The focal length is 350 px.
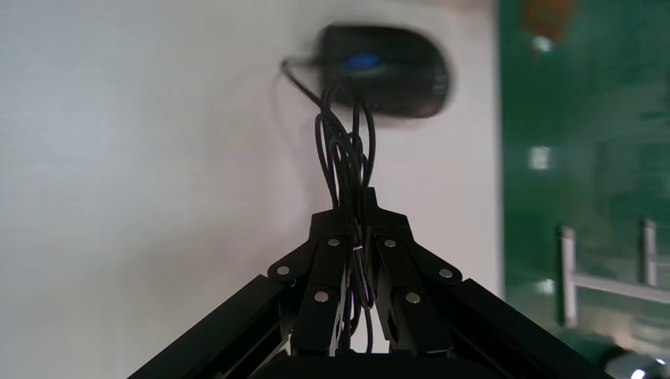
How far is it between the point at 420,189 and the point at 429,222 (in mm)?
27

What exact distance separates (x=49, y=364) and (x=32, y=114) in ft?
0.41

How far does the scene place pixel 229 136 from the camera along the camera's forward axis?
20.8 centimetres

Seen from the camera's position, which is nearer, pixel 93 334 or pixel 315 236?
pixel 315 236

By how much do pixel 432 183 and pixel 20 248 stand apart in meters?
0.26

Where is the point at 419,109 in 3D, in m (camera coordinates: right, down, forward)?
(0.062, -0.063, 0.256)

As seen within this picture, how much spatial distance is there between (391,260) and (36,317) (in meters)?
0.18

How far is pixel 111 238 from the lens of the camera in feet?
0.60

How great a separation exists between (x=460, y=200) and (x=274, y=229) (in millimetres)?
160

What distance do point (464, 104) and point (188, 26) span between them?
0.712 ft

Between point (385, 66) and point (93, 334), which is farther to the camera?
point (385, 66)

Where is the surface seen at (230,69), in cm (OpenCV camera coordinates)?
(-6.5, -7.6, 20.8)

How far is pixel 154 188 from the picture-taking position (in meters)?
0.19

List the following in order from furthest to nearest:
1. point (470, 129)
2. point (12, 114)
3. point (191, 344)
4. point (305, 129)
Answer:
point (470, 129) > point (305, 129) > point (12, 114) > point (191, 344)

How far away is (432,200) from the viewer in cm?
27.6

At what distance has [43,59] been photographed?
0.556ft

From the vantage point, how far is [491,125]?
1.006ft

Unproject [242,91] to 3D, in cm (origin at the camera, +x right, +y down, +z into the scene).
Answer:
(-5.8, -6.3, 21.2)

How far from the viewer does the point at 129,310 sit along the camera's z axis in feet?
0.61

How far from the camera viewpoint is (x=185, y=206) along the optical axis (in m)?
0.20

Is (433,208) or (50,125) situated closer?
(50,125)

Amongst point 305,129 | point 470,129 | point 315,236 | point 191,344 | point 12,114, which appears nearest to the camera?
point 191,344

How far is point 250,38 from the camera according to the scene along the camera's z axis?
0.700 ft
